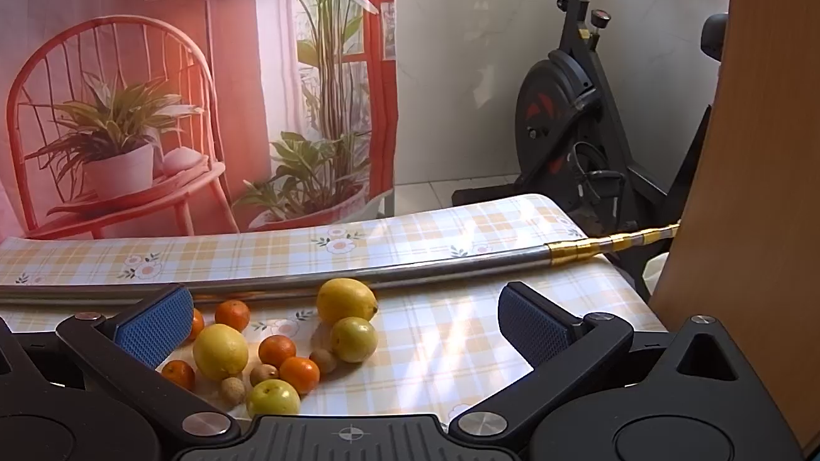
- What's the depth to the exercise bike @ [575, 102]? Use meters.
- 1.213 meters.
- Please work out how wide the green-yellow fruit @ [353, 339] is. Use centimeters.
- About 5.0 centimeters, judging by the image.
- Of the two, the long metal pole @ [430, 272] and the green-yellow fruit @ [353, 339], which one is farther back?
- I think the long metal pole.
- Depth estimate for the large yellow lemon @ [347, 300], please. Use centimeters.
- About 50.5 centimeters.
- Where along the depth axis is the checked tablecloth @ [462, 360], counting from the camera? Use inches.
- Close to 18.5 inches.
